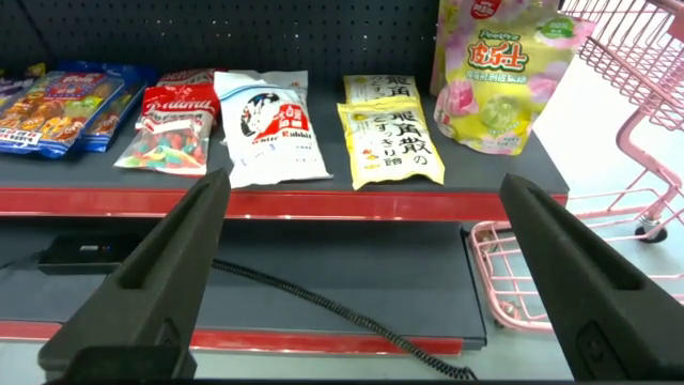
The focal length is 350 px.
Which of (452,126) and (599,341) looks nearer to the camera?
(599,341)

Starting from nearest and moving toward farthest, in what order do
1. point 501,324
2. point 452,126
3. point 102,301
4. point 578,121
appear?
point 102,301, point 452,126, point 501,324, point 578,121

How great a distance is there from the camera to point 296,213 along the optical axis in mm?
458

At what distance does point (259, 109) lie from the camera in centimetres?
47.8

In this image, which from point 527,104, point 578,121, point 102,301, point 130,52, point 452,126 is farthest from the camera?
point 578,121

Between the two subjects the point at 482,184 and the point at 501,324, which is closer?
the point at 482,184

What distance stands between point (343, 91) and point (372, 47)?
88 mm

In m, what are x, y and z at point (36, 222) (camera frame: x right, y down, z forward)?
(-0.772, 0.058, 0.898)

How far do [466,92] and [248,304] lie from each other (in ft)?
1.88

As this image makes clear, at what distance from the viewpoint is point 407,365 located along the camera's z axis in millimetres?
713

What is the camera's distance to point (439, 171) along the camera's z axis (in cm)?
46.4

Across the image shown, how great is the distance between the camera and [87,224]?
2.892ft

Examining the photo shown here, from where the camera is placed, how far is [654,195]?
0.95 m

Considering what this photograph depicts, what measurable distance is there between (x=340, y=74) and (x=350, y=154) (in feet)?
0.74

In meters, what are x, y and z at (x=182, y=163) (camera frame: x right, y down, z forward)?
(-0.210, -0.049, 0.469)

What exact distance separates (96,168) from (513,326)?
77.7 centimetres

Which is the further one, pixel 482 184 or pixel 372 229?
pixel 372 229

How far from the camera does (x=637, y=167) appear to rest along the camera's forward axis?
1.13 meters

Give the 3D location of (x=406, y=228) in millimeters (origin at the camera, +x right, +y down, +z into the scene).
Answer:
(164, 71, 881)

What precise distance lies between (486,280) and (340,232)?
34.5 cm

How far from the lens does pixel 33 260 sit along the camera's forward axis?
823mm

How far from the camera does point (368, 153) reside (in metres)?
0.47

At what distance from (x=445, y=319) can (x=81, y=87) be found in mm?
767
